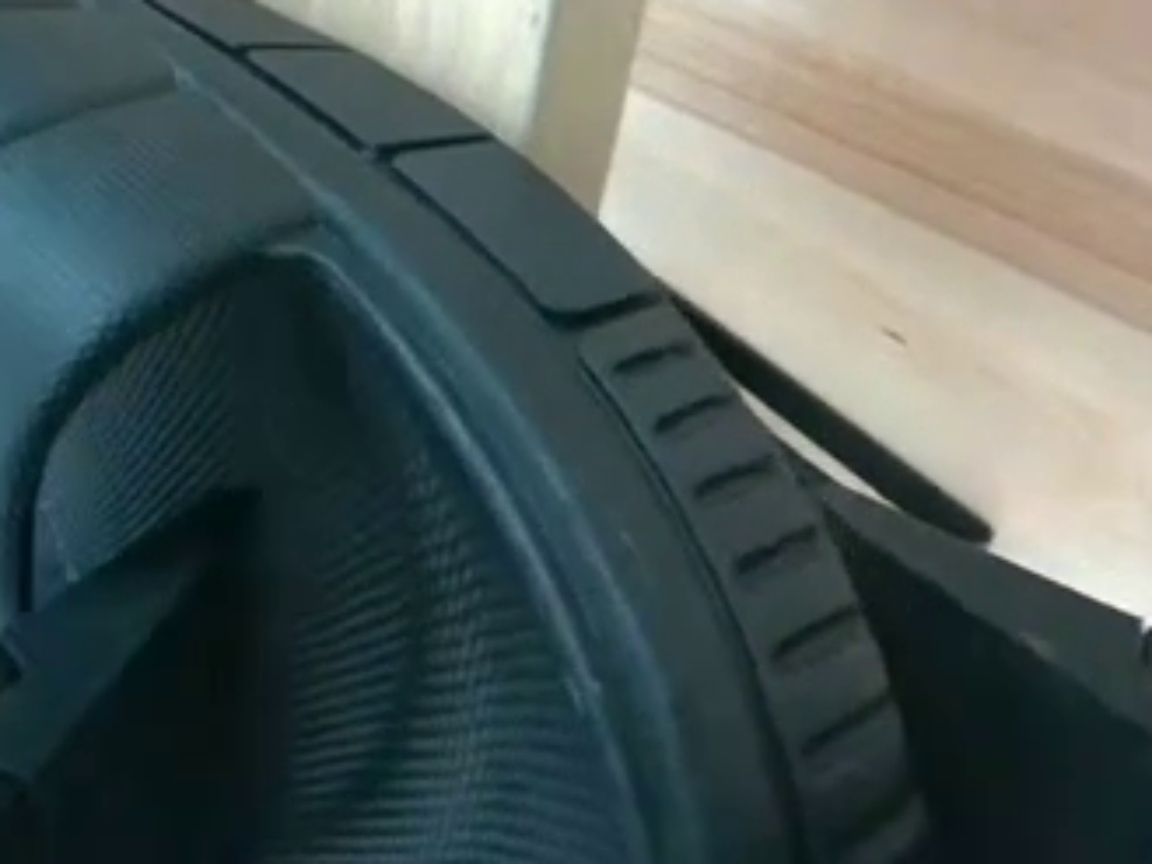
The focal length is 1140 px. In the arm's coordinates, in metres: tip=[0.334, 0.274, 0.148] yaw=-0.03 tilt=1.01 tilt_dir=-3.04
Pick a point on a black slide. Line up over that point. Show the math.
Black slide: at (253, 421)
Spot straight below the gripper: (560, 532)
Gap right in the image ≈ -0.009 m
Gap up in the image ≈ 0.015 m
Image right, in the arm's axes = (cos(yaw), sin(yaw)) = (cos(-0.03), sin(-0.03)) = (1.000, -0.030)
Image up, in the arm's axes = (-sin(yaw), cos(yaw)) = (0.030, 1.000)
Move = gap right × image right + gap up × image up = -0.009 × (1.000, -0.030) + 0.015 × (0.030, 1.000) = (-0.009, 0.015) m
Goal = tip + move = (0.334, 0.274) + (-0.009, 0.015) = (0.325, 0.289) m
Distance to move = √((-0.009)² + 0.015²) = 0.017 m
Lined up to begin with (within 0.02 m)? 0.017 < 0.02, so yes
